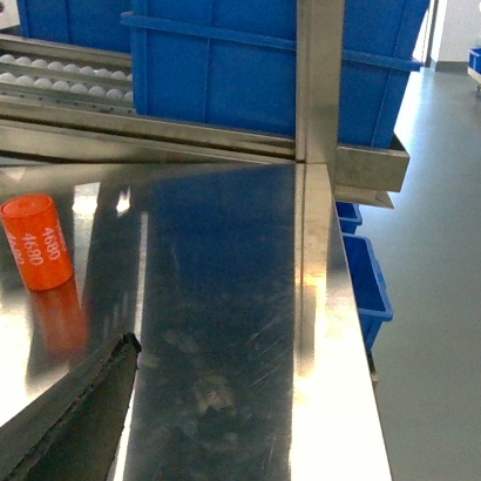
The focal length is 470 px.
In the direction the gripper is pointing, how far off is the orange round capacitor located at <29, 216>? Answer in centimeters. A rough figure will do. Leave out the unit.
30
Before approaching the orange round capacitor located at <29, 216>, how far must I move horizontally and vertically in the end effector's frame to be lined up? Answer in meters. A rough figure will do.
left 0.24, down 0.12
